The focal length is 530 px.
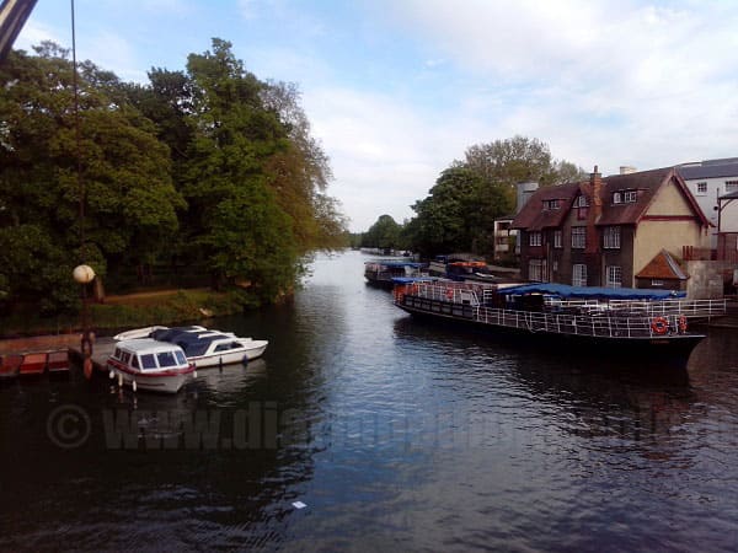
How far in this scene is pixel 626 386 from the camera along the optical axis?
31.6 meters

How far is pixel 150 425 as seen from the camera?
24.9m

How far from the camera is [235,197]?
185 feet

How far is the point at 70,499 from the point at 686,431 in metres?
25.5

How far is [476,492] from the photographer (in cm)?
1872

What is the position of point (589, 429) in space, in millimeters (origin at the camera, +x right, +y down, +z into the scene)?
(10294, 7140, 24719)

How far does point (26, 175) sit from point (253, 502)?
38.0m

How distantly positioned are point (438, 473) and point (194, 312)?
133 ft

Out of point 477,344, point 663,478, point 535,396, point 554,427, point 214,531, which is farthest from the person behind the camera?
point 477,344

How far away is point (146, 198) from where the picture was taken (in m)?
46.6

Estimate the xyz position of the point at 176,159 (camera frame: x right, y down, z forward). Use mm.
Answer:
(-22953, -14007, 63219)

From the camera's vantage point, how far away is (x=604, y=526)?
16.6m

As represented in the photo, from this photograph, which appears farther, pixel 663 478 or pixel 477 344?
pixel 477 344

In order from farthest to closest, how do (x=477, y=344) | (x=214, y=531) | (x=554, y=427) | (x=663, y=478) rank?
(x=477, y=344) → (x=554, y=427) → (x=663, y=478) → (x=214, y=531)

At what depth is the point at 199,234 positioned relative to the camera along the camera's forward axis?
6194 cm

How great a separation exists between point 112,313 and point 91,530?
35.7 m

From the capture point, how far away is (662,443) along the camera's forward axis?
23141 mm

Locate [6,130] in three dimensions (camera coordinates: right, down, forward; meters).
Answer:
(-27.91, -11.23, 40.84)

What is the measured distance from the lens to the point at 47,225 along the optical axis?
42781 millimetres

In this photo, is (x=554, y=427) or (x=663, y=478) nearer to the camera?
(x=663, y=478)

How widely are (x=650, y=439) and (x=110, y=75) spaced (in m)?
62.2

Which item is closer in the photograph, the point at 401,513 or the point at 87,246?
the point at 401,513

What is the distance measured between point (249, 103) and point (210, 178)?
1101 centimetres
